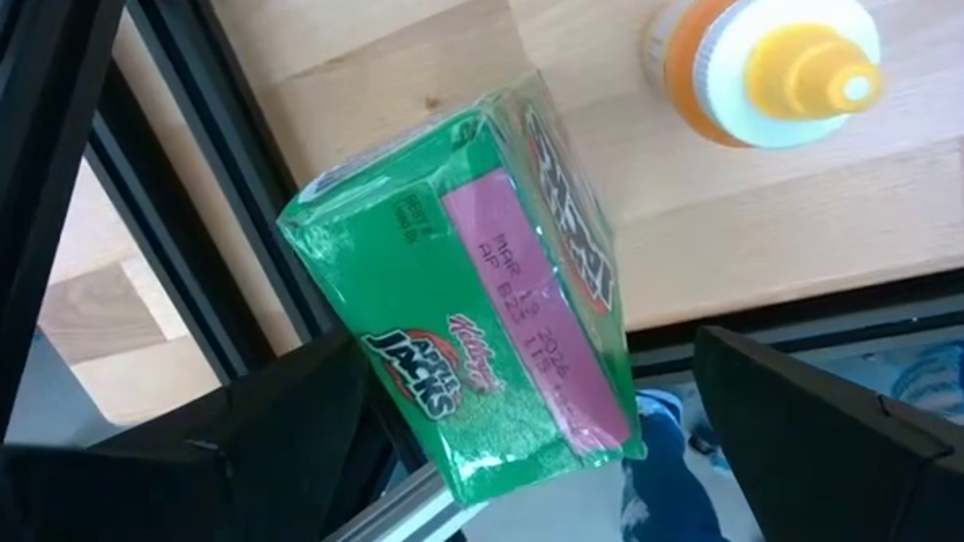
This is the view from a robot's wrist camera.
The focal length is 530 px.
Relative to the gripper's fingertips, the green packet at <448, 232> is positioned 15 millimetres to the left, 30 millimetres up and 18 millimetres back.
